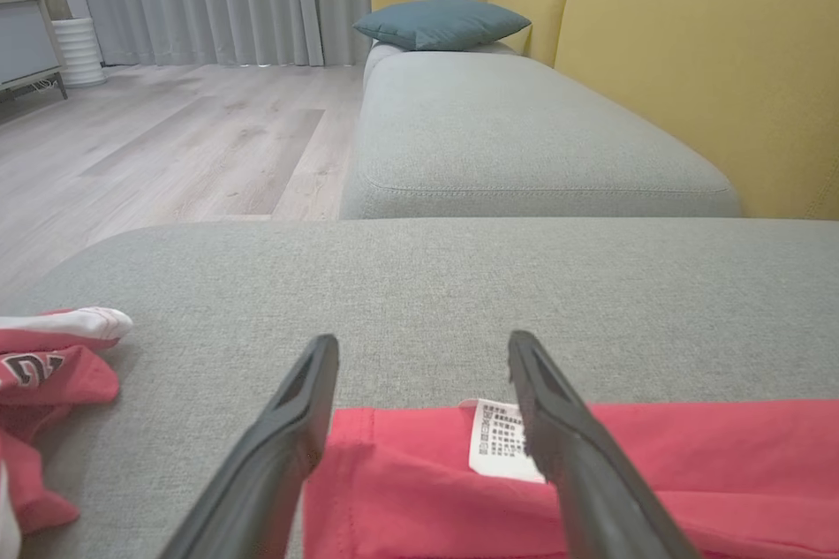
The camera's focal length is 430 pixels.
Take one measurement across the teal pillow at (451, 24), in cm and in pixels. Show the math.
Physical size ≈ 65.7 cm
Endpoints: (354, 24), (530, 24)
Size in pixels = 530 - 354 = 176 px
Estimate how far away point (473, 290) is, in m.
0.285
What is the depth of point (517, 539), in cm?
14.3
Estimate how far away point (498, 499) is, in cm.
13.8
